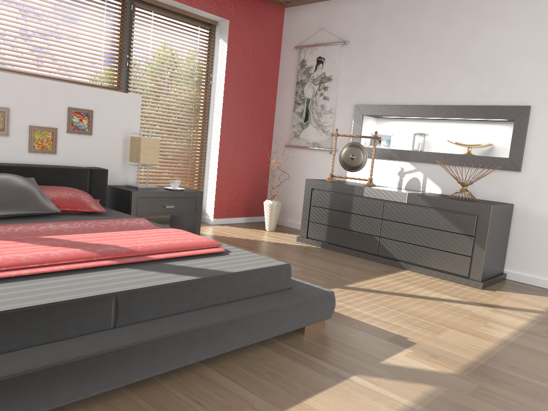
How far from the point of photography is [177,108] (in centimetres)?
473

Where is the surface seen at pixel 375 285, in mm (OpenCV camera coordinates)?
(692, 543, 3222)

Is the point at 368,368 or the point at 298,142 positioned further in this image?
the point at 298,142

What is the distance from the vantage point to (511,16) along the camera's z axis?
3.75 meters

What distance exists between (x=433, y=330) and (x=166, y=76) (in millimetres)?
3462

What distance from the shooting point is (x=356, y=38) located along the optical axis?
4.73 metres

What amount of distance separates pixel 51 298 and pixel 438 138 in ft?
12.5

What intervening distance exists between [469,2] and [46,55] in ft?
11.5

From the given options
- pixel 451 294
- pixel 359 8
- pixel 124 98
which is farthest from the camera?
pixel 359 8

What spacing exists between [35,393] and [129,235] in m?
1.09

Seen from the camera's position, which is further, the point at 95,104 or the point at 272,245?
the point at 272,245

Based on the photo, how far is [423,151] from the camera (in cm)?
425

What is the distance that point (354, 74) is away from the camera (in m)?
4.75

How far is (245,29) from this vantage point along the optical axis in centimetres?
498

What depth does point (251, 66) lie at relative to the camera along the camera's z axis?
16.8ft

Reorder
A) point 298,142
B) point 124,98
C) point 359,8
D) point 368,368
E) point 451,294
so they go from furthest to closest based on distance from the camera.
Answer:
point 298,142 → point 359,8 → point 124,98 → point 451,294 → point 368,368

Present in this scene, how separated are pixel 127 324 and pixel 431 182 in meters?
3.26

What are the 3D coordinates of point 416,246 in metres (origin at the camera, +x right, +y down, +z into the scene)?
(1.12, 0.32, 3.73)

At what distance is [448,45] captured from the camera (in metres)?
4.10

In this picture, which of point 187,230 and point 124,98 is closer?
point 124,98

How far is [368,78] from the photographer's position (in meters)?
4.63

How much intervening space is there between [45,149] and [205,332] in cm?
253

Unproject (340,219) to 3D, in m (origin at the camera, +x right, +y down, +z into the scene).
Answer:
(0.59, 0.13, 4.22)
